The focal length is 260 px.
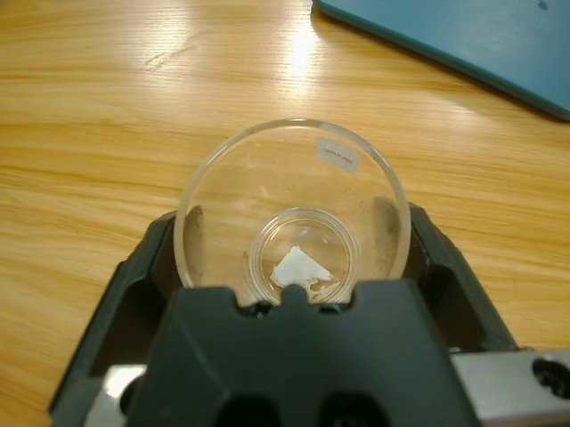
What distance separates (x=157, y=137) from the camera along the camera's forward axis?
197 mm

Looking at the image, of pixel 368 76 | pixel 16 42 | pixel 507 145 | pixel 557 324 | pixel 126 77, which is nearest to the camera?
pixel 557 324

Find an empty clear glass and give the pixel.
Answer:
[292, 214]

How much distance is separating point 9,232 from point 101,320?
0.206 m

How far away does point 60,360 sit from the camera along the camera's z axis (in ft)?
0.529

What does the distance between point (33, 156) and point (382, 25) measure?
0.286m

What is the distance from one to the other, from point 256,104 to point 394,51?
0.107 m

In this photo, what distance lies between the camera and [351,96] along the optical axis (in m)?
0.186

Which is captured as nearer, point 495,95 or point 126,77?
point 495,95

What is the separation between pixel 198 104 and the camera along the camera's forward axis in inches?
7.92

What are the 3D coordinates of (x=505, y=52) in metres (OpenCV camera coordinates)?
(0.149, -0.123, 0.178)

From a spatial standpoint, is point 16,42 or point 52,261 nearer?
point 52,261

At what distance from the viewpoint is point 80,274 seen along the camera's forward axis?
0.575ft

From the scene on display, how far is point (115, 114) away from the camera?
0.684 feet

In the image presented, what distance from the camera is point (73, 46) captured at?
239mm

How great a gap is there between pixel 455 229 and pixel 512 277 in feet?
0.123

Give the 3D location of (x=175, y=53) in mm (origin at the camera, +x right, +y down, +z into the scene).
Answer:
(-96, -147, 218)

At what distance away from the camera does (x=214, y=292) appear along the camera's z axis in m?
0.057
